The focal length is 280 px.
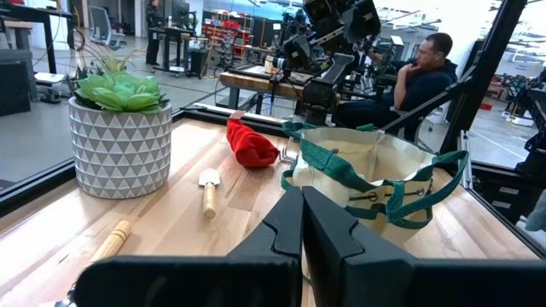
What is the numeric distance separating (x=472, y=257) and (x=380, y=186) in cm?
27.7

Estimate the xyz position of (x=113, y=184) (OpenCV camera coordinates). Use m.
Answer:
(-0.224, 0.040, 0.382)

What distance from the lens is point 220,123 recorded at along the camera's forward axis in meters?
0.781

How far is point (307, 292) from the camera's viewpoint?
29.3 centimetres

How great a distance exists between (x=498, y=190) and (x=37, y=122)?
3.539 meters

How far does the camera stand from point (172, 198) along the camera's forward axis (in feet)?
1.348

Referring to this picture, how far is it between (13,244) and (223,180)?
0.274m

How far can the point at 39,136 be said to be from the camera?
239.6cm

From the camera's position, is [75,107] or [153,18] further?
[153,18]

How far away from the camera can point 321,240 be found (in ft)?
0.242

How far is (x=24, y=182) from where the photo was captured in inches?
14.60

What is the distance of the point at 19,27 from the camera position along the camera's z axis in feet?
9.541

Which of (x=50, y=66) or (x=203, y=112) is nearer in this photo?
(x=203, y=112)

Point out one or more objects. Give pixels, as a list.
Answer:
- person (421, 72)

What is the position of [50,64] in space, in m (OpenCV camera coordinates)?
(-2.779, -1.136, 3.388)

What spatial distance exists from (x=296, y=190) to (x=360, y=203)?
0.489 ft

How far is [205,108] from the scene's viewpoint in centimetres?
86.9

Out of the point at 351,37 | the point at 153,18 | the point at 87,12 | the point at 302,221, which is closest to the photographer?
the point at 302,221
